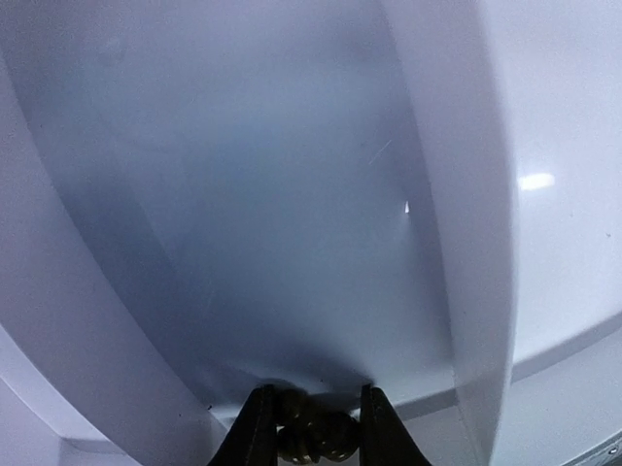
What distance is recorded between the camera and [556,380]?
0.098m

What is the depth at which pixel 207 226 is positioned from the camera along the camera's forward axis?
6.9 centimetres

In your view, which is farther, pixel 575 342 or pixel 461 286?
pixel 575 342

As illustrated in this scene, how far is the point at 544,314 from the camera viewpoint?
0.279 feet

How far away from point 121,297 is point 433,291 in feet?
0.253

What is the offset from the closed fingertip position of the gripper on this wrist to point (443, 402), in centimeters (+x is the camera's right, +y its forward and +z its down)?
(4.3, 0.5, 0.6)

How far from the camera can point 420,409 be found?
100mm

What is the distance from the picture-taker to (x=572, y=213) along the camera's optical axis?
7.0cm

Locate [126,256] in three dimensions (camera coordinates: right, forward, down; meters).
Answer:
(-0.043, 0.071, 0.005)

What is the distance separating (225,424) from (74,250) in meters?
0.076

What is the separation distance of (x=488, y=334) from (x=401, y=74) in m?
0.054

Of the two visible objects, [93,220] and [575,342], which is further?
[575,342]

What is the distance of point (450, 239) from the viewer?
0.067m

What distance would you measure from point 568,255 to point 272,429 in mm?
90

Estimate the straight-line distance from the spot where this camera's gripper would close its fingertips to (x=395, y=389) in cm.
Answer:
2.4

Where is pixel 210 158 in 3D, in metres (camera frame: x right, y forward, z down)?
(-0.019, 0.063, -0.014)

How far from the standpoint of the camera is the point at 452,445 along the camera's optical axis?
0.092 meters

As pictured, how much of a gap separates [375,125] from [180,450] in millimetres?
97

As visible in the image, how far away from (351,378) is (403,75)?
78 mm

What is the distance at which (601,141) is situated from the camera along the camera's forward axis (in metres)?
0.061

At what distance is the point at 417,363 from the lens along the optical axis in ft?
0.294

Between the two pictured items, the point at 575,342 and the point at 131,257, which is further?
the point at 575,342

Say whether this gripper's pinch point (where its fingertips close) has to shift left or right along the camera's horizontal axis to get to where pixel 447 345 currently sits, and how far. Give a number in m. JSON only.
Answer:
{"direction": "right", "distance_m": 0.036}

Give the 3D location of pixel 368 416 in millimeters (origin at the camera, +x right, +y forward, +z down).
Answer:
(14, 74, 45)
